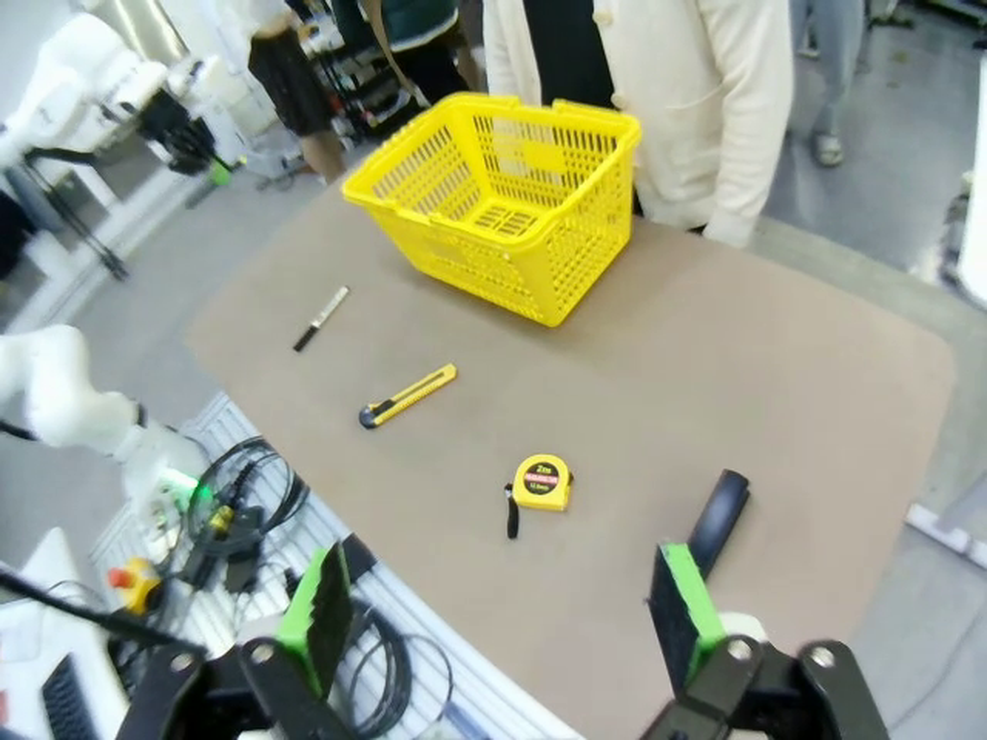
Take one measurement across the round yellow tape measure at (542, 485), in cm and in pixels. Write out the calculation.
Physical size ≈ 7.3 cm
Edge pixels: (510, 504), (569, 471)
Size in pixels = √((569 - 510)² + (504 - 471)²) = 68 px
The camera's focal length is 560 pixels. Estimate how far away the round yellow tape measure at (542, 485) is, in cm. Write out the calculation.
Depth = focal length × physical size / size in pixels = 560 × 7.3 / 68 = 60.1 cm
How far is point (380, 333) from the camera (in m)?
0.824
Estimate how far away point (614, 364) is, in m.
0.662
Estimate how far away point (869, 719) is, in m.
0.066
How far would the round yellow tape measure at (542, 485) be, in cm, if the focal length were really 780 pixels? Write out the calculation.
Depth = focal length × physical size / size in pixels = 780 × 7.3 / 68 = 83.7 cm
